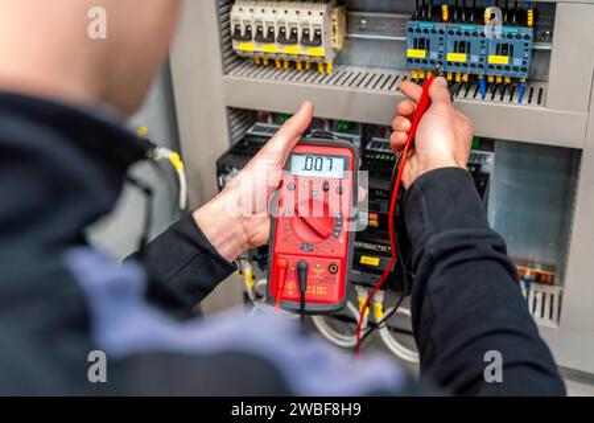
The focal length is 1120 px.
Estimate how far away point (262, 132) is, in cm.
152.3
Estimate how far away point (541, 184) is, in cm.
146.5
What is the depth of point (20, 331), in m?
0.737
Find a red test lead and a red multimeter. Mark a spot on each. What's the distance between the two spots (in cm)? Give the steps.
Red test lead: pixel (394, 200), depth ≈ 127.4 cm
Red multimeter: pixel (314, 228), depth ≈ 128.0 cm
Difference in the image plane ≈ 9.5 cm
Depth difference = 128.0 - 127.4 = 0.6 cm
Distance = √(difference in the image plane² + depth difference²) = √(9.5² + 0.6²) = 9.5 cm
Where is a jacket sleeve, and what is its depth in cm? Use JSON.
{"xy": [470, 295], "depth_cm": 101.8}
